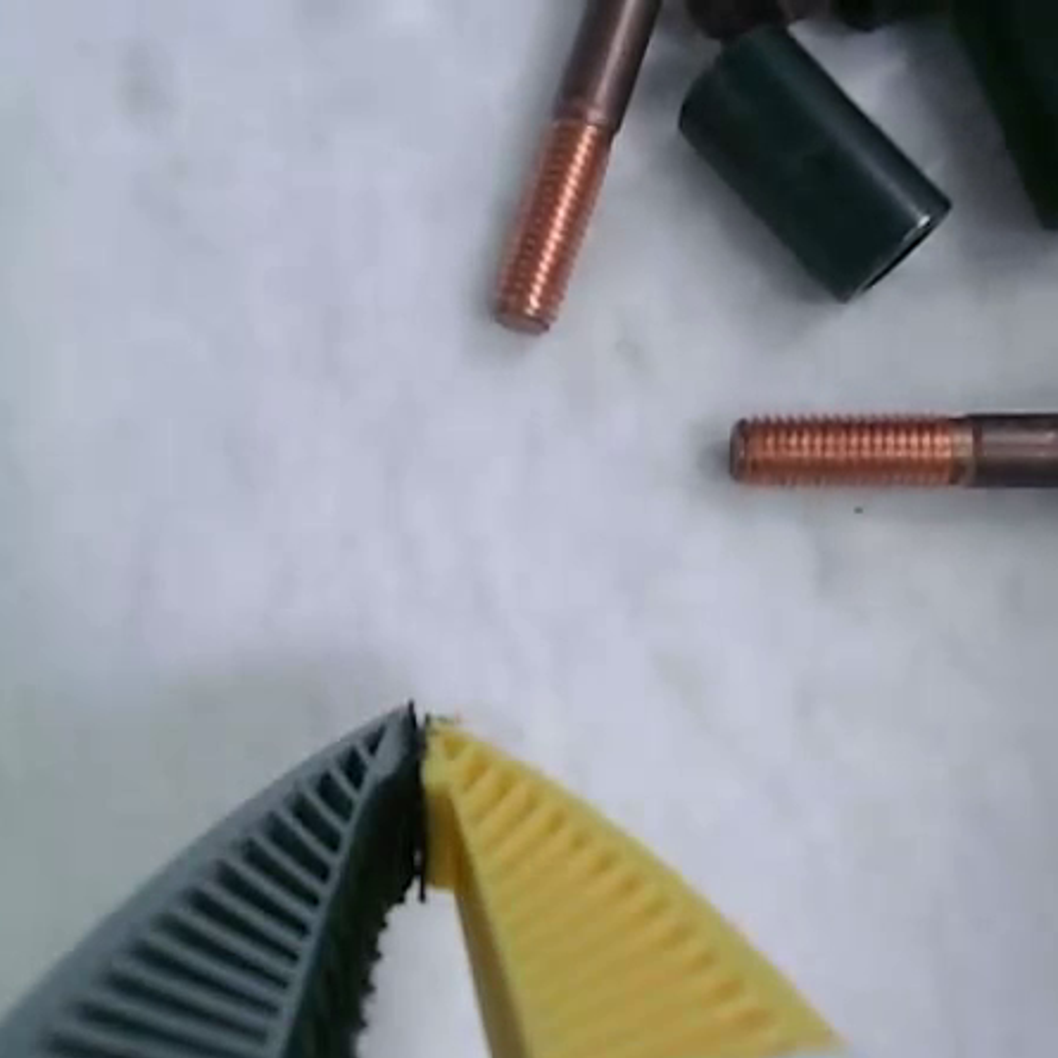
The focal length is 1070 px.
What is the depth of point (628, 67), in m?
0.137
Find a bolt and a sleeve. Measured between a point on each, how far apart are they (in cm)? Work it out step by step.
Bolt: at (992, 445), depth ≈ 13.0 cm
Sleeve: at (814, 160), depth ≈ 12.9 cm
Difference across the image ≈ 4.0 cm
Depth difference = 13.0 − 12.9 = 0.1 cm
Straight-line distance = √(difference across the image² + depth difference²) = √(4.0² + 0.1²) = 4.0 cm
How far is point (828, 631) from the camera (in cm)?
13.8
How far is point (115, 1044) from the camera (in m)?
0.079
